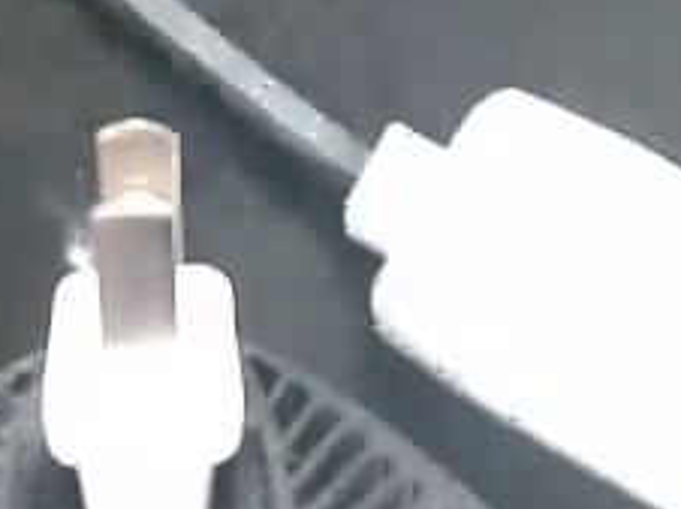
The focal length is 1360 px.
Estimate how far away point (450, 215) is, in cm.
14.9
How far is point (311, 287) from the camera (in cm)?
16.1
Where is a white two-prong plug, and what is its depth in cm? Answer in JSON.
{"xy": [143, 350], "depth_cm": 11.8}
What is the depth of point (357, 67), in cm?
16.6
